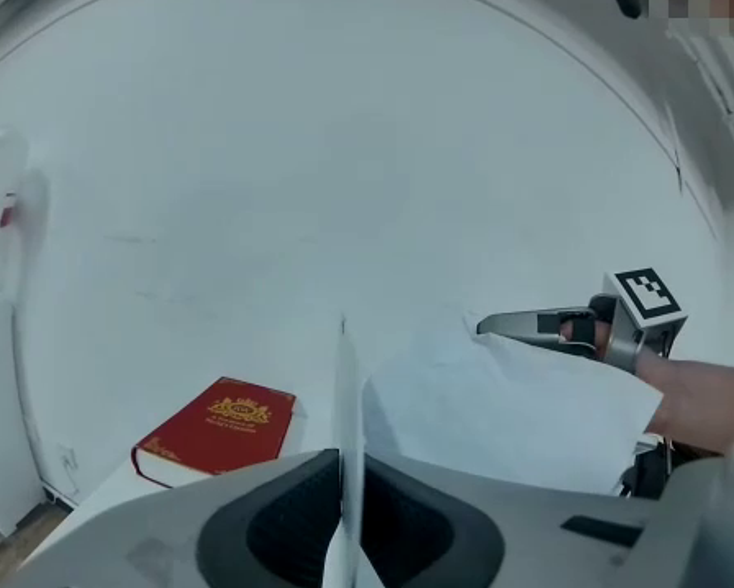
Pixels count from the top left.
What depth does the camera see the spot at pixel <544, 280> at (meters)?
Approximately 0.574 m.
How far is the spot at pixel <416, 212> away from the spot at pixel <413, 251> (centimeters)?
Approximately 8.4 cm.
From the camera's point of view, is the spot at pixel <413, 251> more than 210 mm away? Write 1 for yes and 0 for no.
1
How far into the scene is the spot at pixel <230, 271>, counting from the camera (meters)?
Approximately 0.451 m.
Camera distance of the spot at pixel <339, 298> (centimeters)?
Approximately 48.9 cm.
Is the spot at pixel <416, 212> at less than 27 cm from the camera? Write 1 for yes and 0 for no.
0
